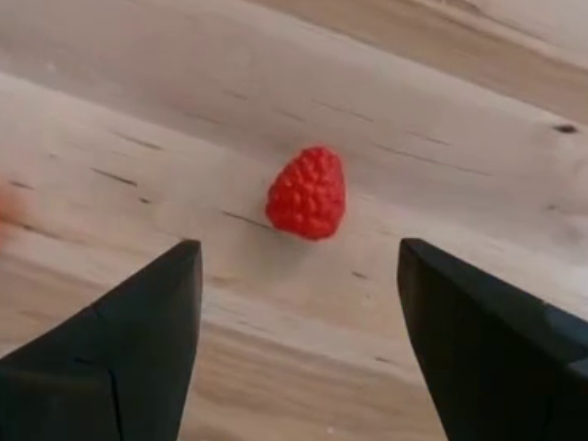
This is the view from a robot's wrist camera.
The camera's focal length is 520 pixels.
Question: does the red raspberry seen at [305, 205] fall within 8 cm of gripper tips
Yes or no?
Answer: yes

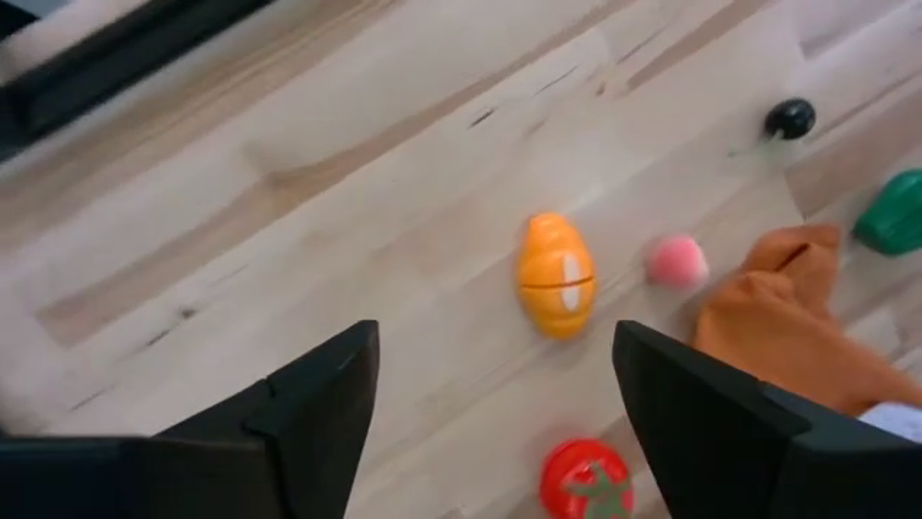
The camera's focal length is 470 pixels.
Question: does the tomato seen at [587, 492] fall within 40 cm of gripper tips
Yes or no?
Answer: yes

